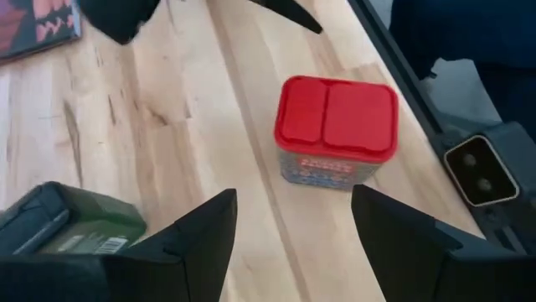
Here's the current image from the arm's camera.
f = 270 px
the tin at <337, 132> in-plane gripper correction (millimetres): 25 right / 17 up
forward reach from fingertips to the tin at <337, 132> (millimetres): 41
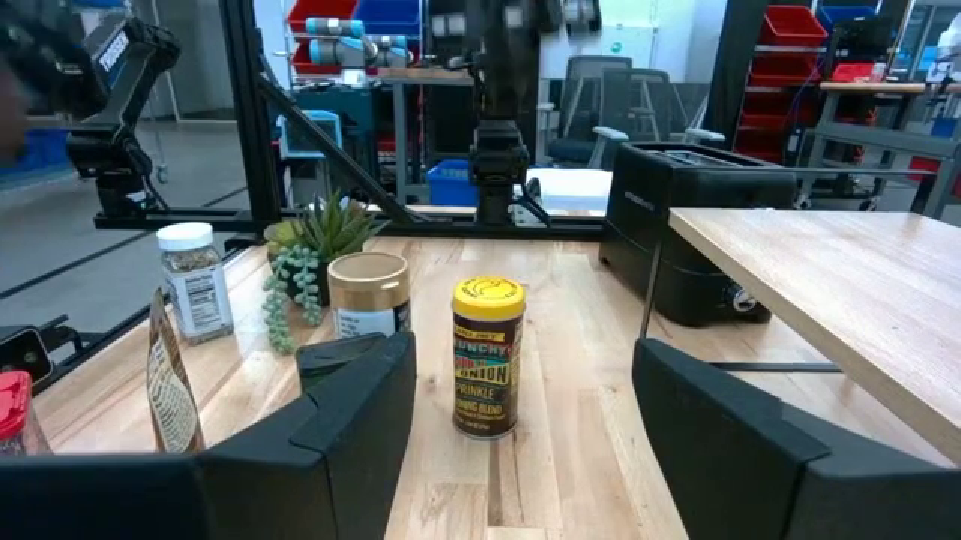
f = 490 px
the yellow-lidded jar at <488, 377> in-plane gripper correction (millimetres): 7 left / 126 down
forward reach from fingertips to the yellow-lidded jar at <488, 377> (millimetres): 189
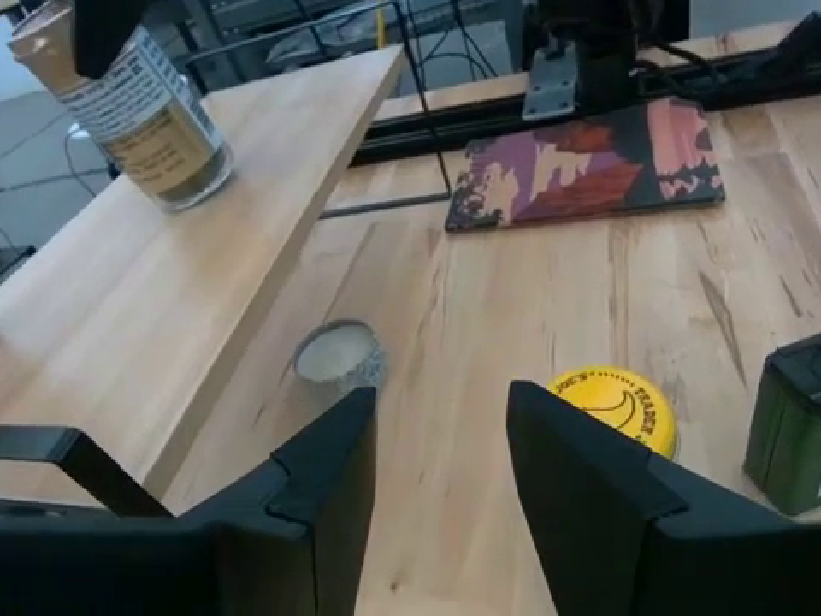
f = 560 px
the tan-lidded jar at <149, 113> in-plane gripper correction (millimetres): 137 left / 55 up
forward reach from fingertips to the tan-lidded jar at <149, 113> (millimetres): 198
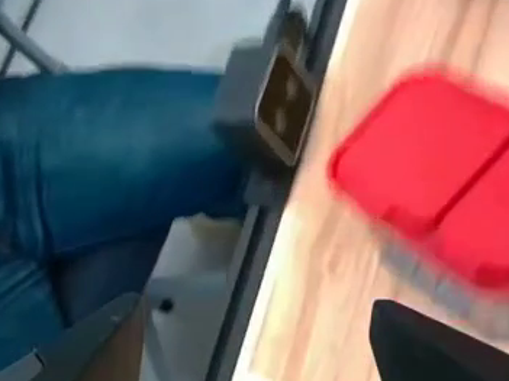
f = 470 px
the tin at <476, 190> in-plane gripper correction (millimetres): 55 right / 25 up
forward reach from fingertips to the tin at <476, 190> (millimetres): 20
